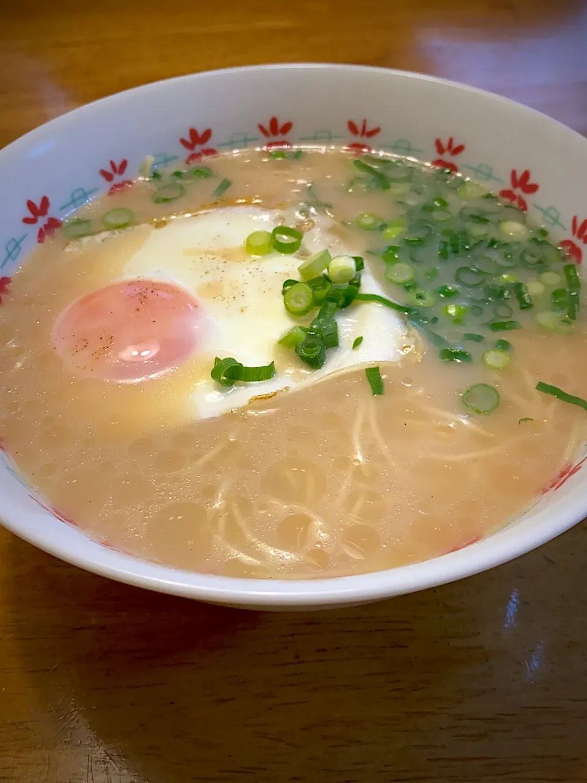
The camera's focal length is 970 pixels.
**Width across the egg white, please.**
Around 8.1 cm across.

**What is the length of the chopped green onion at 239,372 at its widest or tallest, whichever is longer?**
It measures roughly 1.7 cm.

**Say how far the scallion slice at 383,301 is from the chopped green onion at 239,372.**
4.9 cm

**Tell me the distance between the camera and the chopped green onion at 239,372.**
I'd say 25.7 cm.

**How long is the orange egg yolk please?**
My estimate is 4.2 cm.

